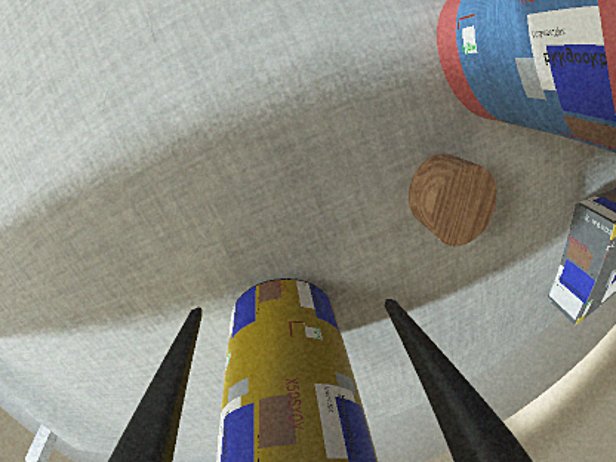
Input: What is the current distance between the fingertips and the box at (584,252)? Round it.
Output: 23 centimeters in a straight line.
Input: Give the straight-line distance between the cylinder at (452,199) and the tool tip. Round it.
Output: The fingertips are 8 centimeters from the cylinder at (452,199).
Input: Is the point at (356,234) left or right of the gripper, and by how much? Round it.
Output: Looks like 3 centimeters right.
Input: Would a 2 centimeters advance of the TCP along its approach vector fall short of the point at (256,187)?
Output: Yes
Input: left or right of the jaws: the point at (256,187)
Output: Looks like left.
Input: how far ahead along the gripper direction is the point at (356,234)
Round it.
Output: It's 4 centimeters.
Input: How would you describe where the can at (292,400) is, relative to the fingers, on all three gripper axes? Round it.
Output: Estimate: 0 centimeters left, 1 centimeter down and 3 centimeters back.
